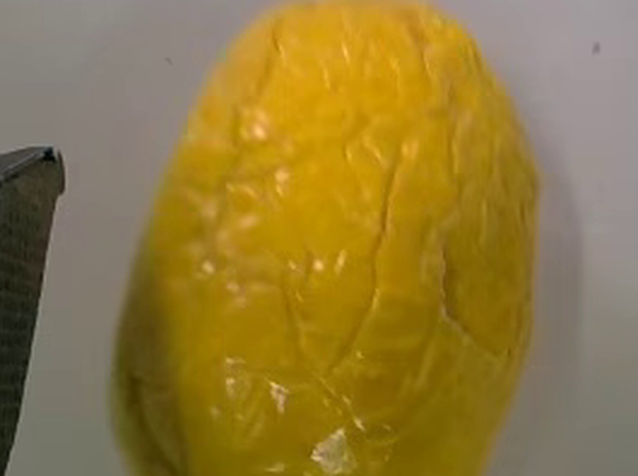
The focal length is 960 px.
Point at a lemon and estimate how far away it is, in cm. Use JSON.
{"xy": [321, 344], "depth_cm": 9.3}
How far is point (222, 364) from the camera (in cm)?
9.2
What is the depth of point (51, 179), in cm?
8.8
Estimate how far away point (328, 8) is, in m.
0.124
